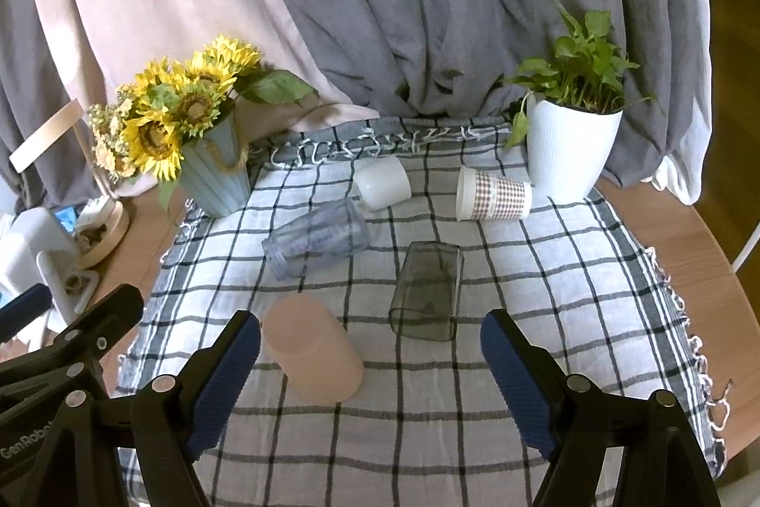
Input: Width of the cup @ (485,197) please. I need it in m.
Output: The cup @ (485,197): about 0.055 meters.
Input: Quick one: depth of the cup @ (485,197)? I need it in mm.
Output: It's 404 millimeters away.
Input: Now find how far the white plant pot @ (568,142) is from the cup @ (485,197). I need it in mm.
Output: Just about 134 millimeters.
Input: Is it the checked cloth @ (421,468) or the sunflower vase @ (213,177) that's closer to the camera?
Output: The checked cloth is nearer the lens.
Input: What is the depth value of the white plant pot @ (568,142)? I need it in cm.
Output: 37.2 centimeters or so.
